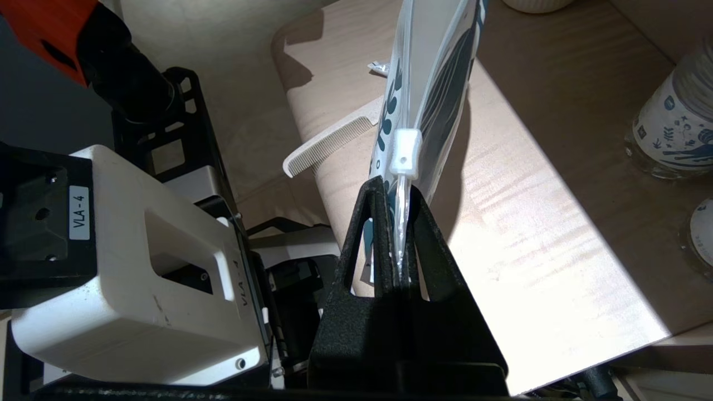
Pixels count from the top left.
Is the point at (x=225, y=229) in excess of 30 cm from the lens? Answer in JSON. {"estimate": true}
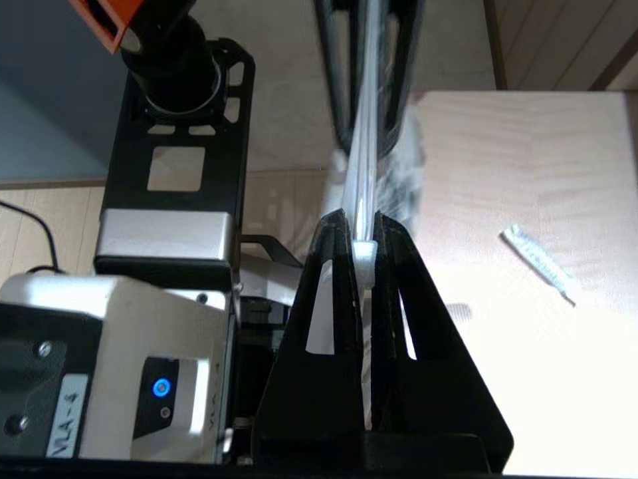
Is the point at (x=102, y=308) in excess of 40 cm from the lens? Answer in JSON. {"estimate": false}
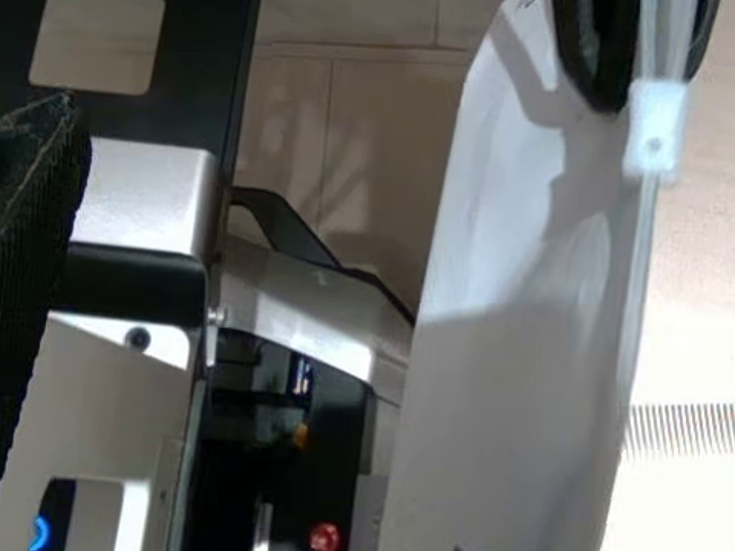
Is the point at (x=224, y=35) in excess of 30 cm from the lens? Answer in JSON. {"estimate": true}
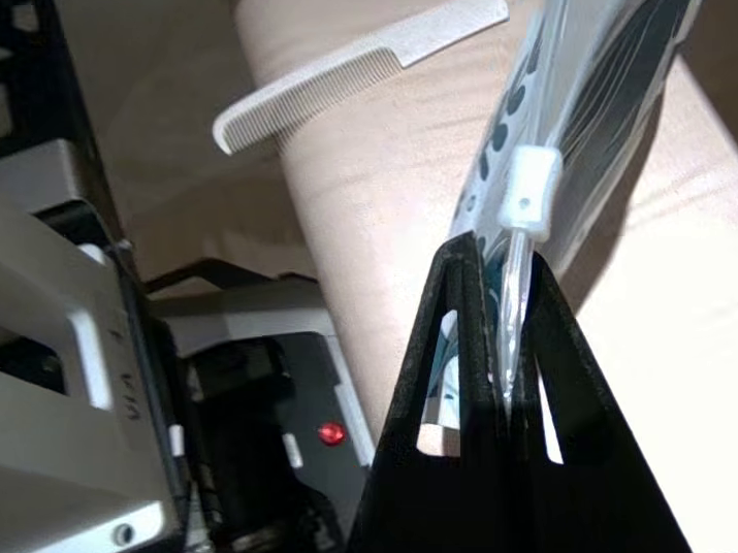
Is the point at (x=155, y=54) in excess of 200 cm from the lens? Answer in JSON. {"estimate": false}
